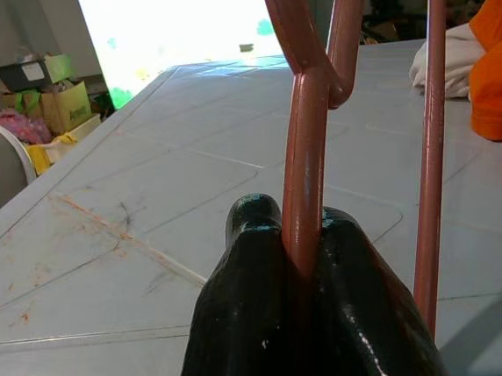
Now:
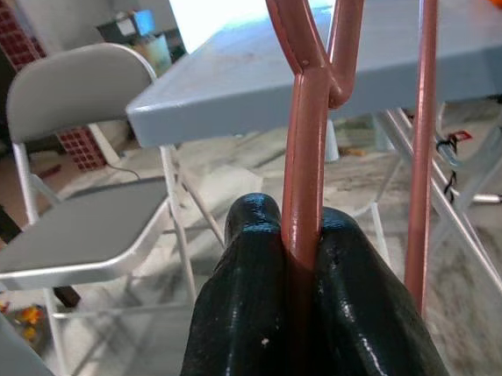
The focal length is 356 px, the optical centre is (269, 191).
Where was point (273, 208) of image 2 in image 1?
on the gripper
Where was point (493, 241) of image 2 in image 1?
hidden
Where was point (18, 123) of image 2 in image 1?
out of view
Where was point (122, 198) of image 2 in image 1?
out of view
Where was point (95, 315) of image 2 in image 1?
out of view
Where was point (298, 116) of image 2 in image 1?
moved
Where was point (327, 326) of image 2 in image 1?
on the gripper
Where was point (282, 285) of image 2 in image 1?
on the gripper
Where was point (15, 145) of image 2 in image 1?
out of view
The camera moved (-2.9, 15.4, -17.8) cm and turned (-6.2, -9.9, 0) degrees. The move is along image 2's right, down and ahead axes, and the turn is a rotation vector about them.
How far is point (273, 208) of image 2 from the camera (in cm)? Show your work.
In image 1: it moves with the camera, so can't triangulate
Depth by eye ≈ 8.8 cm
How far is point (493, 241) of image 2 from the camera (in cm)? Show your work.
In image 1: hidden, so can't triangulate
Depth by eye ≈ 99.2 cm
